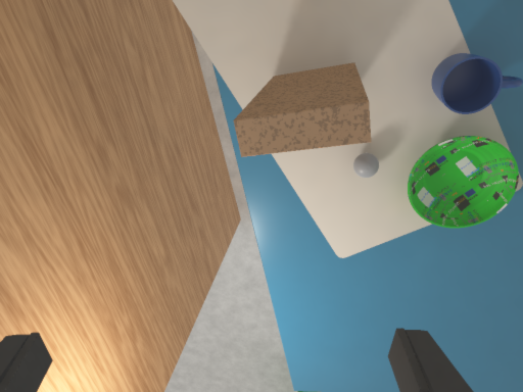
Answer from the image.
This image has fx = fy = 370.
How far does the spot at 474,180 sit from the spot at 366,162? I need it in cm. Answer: 17.8 centimetres.
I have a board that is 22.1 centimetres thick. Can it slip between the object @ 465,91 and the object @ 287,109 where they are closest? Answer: No.
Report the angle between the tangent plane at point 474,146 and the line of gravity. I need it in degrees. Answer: 51°.
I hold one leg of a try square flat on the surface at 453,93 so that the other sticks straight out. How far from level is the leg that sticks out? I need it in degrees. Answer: 90°.
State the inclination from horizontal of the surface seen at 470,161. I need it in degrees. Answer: 0°.
